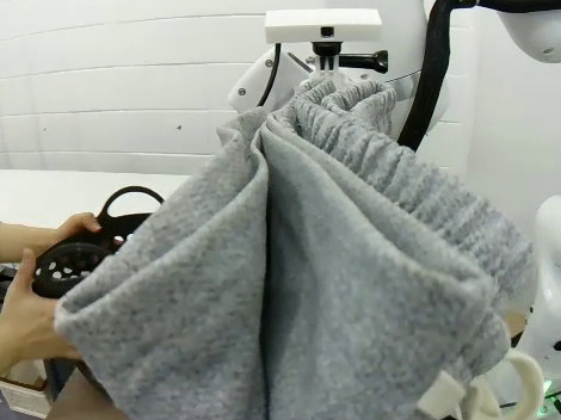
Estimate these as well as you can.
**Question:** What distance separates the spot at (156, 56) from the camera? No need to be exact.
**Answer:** 1.6 meters

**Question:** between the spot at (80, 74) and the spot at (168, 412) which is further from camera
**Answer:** The spot at (80, 74)

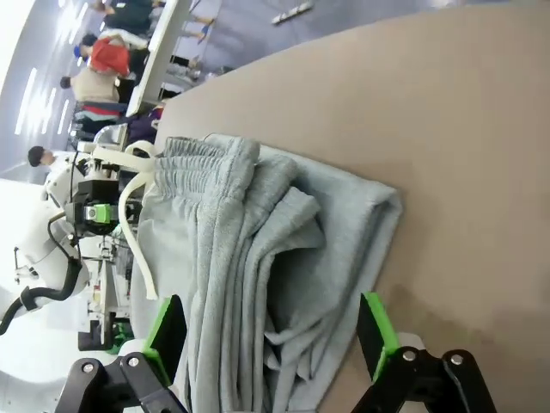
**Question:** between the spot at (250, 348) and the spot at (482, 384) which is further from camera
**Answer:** The spot at (250, 348)

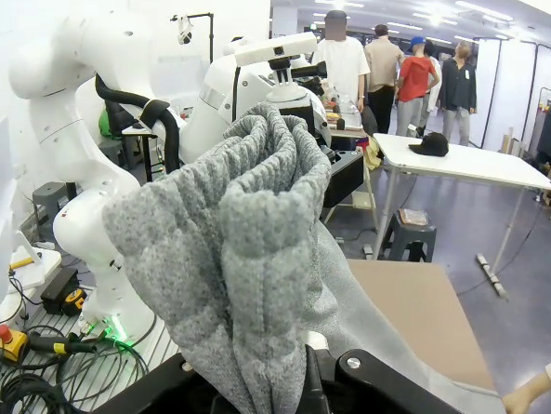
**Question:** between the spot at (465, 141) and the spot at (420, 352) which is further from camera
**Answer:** The spot at (465, 141)

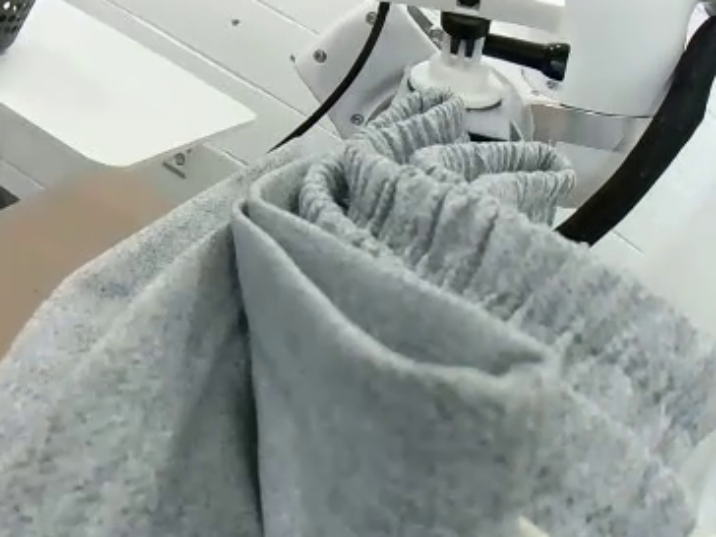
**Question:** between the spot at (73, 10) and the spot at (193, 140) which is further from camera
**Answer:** The spot at (73, 10)

